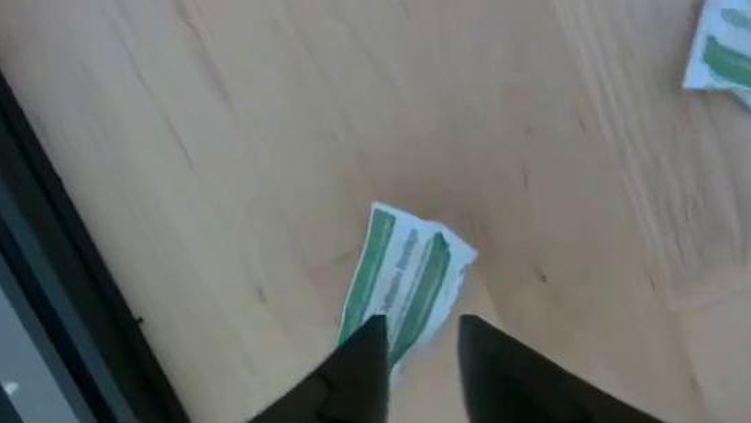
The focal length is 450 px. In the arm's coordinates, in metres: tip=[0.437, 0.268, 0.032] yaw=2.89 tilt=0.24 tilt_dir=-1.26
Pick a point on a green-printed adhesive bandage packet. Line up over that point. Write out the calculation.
Green-printed adhesive bandage packet: pixel (417, 255)
Spot straight below the gripper: (424, 302)
Error right in the picture ≈ -0.002 m
Error up in the picture ≈ 0.014 m
Picture right, in the arm's axes = (cos(yaw), sin(yaw)) = (cos(2.89), sin(2.89)) = (-0.969, 0.249)
Picture up, in the arm's axes = (-sin(yaw), cos(yaw)) = (-0.249, -0.969)
Move = error right · picture right + error up · picture up = -0.002 · (-0.969, 0.249) + 0.014 · (-0.249, -0.969) = (-0.002, -0.014) m
Target = tip + move = (0.437, 0.268) + (-0.002, -0.014) = (0.435, 0.254) m
Distance to move = √((-0.002)² + (-0.014)²) = 0.014 m
Lined up to begin with (within 0.02 m)? 0.014 < 0.02, so yes
